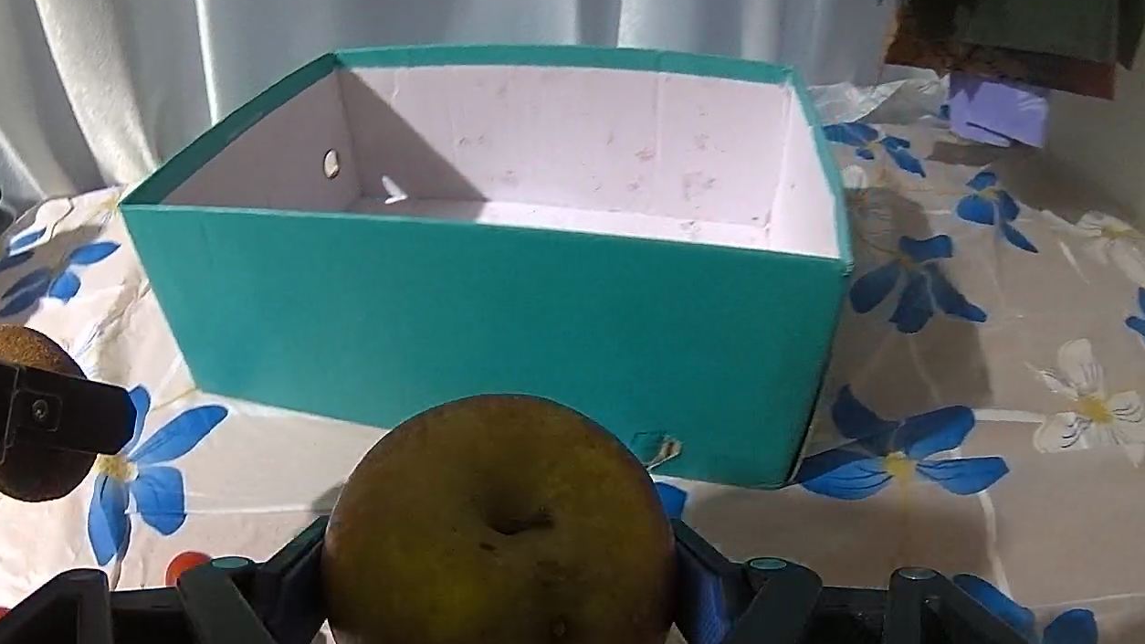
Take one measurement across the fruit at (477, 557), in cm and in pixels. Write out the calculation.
Physical size ≈ 5.8 cm
Edge pixels: (322, 557), (673, 557)
Apparent size = 673 - 322 = 351 px
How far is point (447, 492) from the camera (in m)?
0.106
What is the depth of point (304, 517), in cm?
26.9
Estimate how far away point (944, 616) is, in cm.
7.3
